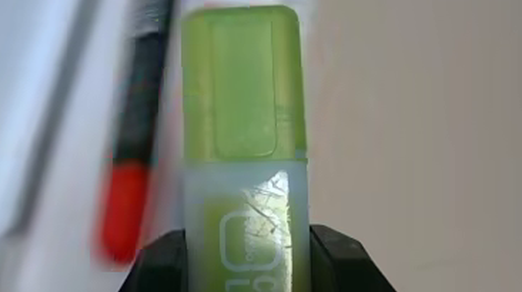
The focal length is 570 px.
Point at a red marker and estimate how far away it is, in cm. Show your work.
Position in the image: (133, 154)
Endpoints: (123, 109), (157, 114)
Size in the image = √((157 − 123)² + (114 − 109)²) = 34 px
True size ≈ 1.2 cm
Depth = focal length × true size ÷ size in the image = 570 × 1.2 ÷ 34 = 20.1 cm
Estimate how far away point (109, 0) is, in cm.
23.0
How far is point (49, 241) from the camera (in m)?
0.198
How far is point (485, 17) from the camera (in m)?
0.222
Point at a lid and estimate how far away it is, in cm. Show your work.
Position in the image: (240, 51)
Endpoints: (184, 87), (302, 81)
Size in the image = √((302 − 184)² + (87 − 81)²) = 118 px
True size ≈ 2.3 cm
Depth = focal length × true size ÷ size in the image = 570 × 2.3 ÷ 118 = 11.1 cm
